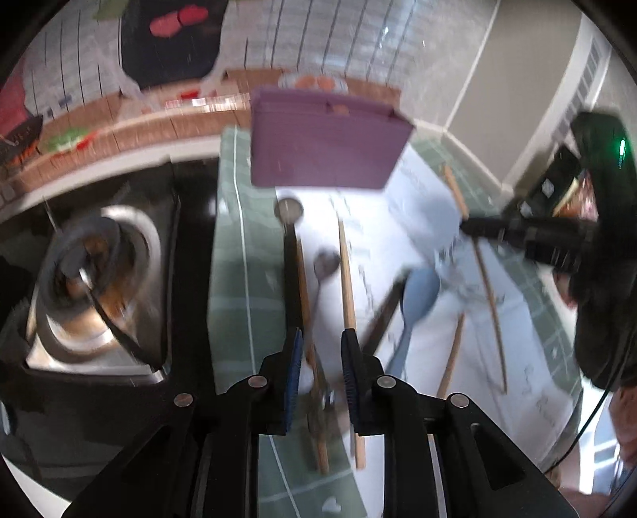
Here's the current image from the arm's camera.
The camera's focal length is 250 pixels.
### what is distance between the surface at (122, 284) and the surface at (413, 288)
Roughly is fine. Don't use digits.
Twenty-seven centimetres

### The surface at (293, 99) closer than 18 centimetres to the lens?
Nope

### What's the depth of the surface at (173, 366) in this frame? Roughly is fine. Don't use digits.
Fifteen centimetres

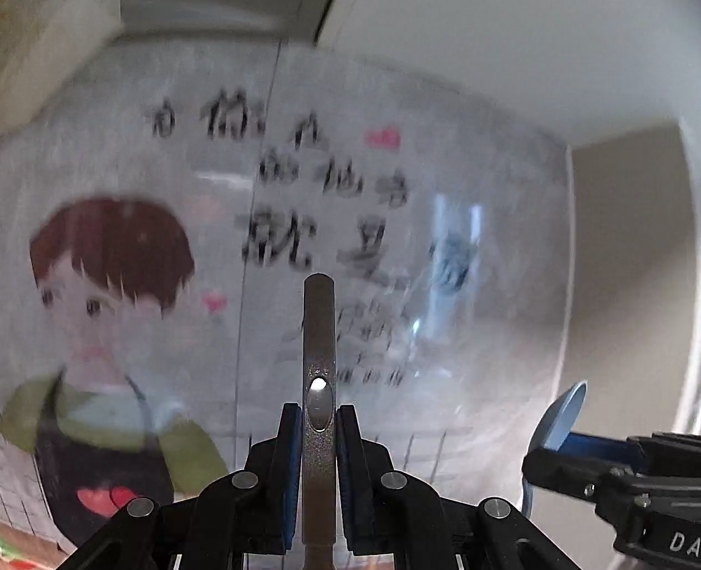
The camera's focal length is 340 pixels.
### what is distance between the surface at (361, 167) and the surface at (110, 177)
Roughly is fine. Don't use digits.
Twenty-three centimetres

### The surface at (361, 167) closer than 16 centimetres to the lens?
Nope

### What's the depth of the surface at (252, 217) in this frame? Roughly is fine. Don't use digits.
Twenty-seven centimetres

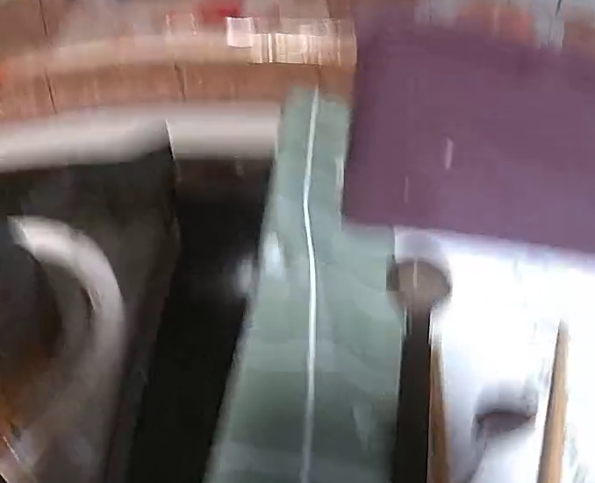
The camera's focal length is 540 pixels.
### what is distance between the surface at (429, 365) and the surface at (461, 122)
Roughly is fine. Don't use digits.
Twelve centimetres

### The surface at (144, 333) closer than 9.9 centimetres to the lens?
Nope

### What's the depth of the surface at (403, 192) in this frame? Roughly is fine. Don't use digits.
Twenty-seven centimetres

